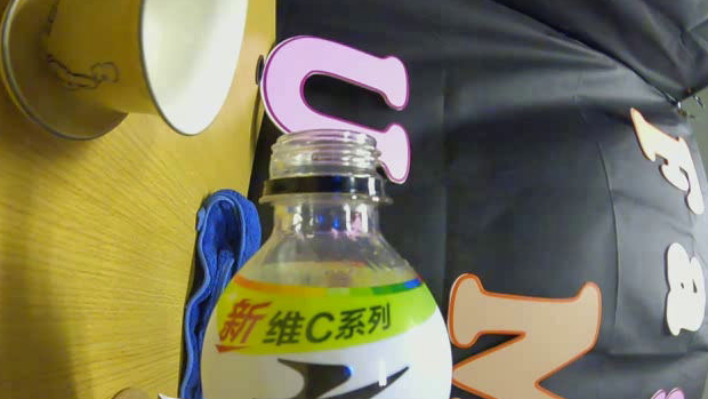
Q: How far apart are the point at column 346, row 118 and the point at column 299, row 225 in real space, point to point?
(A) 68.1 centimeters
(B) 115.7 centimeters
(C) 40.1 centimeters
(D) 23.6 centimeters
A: (A) 68.1 centimeters
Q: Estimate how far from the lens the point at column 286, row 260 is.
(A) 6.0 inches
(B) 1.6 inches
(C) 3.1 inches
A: (C) 3.1 inches
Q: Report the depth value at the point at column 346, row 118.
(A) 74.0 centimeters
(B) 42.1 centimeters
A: (A) 74.0 centimeters
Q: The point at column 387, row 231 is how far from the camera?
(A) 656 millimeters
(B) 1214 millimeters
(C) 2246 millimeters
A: (A) 656 millimeters
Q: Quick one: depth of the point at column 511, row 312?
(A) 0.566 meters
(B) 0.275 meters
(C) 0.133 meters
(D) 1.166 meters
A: (A) 0.566 meters
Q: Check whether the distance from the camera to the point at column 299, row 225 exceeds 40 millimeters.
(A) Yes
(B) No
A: (A) Yes
